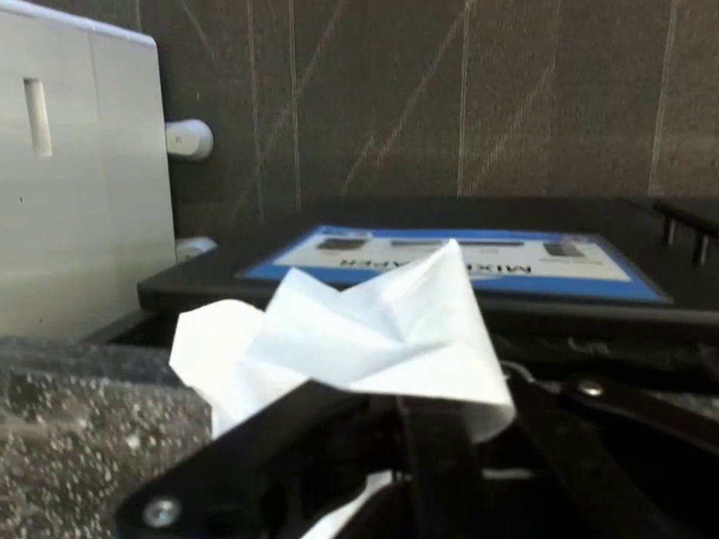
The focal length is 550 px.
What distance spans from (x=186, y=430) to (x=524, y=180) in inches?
35.03

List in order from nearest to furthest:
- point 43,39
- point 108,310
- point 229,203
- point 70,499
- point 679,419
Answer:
point 679,419 → point 70,499 → point 43,39 → point 108,310 → point 229,203

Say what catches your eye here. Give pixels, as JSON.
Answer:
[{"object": "rumpled white paper sheet", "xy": [371, 329]}]

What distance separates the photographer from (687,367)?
356 millimetres

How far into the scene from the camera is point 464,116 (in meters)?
0.98

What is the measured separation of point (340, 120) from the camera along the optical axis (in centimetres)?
103.1

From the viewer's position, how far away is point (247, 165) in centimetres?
109.0

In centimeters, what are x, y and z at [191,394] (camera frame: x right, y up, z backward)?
(-6.2, -4.7, -20.0)

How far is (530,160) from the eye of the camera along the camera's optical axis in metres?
0.98

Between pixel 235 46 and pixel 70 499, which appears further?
pixel 235 46

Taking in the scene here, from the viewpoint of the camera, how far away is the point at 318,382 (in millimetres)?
119

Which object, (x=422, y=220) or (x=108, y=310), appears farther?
(x=108, y=310)

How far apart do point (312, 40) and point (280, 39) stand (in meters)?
0.06

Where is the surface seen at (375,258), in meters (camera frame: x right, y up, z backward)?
(0.013, 0.009, -0.461)

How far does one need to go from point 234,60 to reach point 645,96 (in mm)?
721

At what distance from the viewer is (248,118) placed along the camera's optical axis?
1066 mm

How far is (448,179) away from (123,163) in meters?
0.58

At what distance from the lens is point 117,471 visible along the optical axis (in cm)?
21.6
